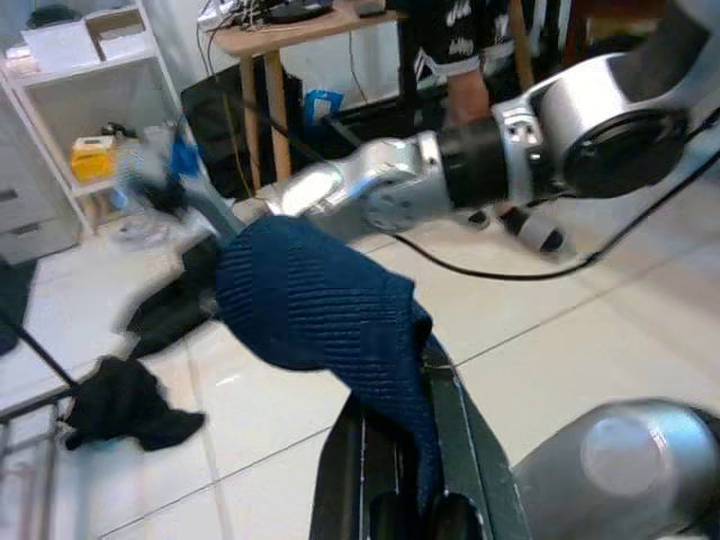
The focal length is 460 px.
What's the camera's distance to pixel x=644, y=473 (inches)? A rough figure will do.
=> 11
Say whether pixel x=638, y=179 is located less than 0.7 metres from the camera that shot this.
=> Yes
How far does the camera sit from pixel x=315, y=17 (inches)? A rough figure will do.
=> 48
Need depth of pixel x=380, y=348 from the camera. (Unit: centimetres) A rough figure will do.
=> 8
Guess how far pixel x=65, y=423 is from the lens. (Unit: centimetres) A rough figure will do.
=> 105
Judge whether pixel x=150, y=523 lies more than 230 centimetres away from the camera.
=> No
